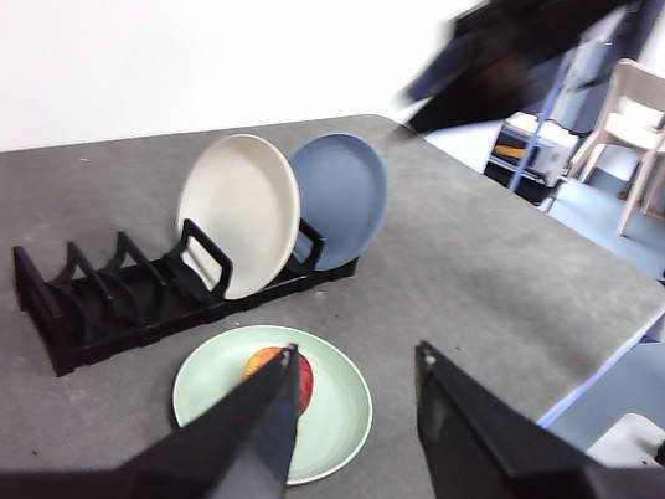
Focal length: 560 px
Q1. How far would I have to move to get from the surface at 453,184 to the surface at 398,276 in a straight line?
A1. 38 centimeters

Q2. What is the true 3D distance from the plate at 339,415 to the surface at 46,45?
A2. 66 centimeters

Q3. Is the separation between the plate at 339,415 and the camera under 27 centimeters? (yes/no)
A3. No

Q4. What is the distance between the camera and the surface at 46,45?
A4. 82 centimeters

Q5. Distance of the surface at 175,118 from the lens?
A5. 103 centimeters

